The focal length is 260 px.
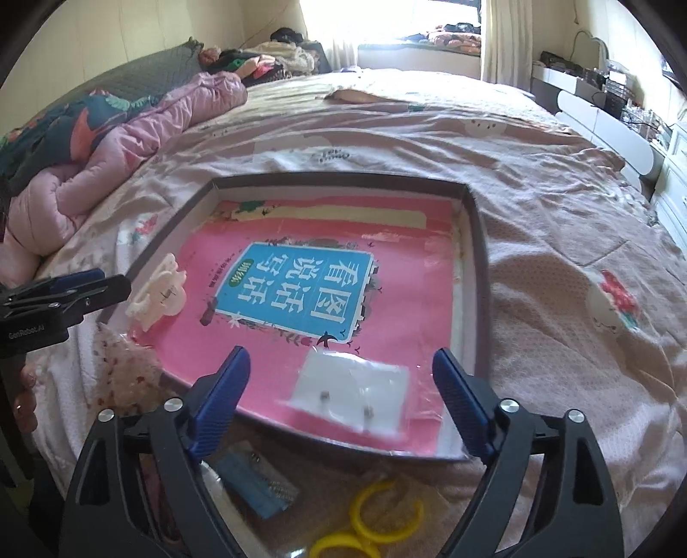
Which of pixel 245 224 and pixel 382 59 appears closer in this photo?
pixel 245 224

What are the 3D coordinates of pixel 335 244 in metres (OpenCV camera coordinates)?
(-0.005, -0.033, 0.233)

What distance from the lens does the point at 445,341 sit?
6.45 inches

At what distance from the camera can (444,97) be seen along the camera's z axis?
60.8 centimetres

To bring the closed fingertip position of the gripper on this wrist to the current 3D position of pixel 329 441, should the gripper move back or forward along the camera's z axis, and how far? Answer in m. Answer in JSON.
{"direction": "back", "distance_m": 0.027}

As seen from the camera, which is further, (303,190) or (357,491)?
(303,190)

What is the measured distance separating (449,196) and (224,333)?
231mm

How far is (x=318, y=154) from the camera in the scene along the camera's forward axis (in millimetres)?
363

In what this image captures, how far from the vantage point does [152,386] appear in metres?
0.110

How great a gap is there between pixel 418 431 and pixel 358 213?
20.2 centimetres

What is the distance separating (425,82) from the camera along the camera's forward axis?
0.825m

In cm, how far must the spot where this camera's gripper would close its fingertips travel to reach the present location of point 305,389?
3.5

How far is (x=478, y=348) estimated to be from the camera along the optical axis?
5.24 inches

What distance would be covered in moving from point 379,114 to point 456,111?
0.572 ft

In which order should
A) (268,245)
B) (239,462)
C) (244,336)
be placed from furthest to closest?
1. (268,245)
2. (244,336)
3. (239,462)

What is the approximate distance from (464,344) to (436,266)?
0.239 ft

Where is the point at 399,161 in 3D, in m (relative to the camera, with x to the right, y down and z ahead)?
(0.077, -0.160, 0.320)

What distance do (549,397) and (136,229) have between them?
513 mm

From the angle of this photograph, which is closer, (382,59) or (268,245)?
(268,245)

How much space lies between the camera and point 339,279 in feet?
0.670

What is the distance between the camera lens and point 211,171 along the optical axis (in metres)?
0.373

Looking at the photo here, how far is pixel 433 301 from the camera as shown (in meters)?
0.184

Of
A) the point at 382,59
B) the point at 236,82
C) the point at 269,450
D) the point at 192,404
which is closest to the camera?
the point at 192,404

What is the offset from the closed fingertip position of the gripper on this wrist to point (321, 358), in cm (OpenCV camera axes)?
(-1.3, 0.8, 2.0)

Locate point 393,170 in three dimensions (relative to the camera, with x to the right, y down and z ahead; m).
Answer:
(0.066, -0.141, 0.307)

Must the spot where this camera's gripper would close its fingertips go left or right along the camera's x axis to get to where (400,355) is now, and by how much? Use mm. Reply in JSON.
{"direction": "right", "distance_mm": 37}

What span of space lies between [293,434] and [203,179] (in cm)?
41.2
